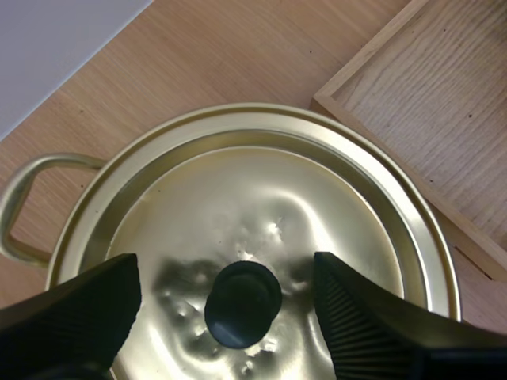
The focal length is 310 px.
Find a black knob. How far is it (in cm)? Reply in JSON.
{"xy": [243, 304], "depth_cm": 10.1}
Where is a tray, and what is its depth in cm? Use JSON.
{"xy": [444, 103], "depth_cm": 20.1}
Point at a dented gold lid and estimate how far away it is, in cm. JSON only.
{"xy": [237, 199], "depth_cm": 13.6}
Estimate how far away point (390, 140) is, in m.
0.200
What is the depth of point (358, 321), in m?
0.076
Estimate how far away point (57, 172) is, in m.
0.217
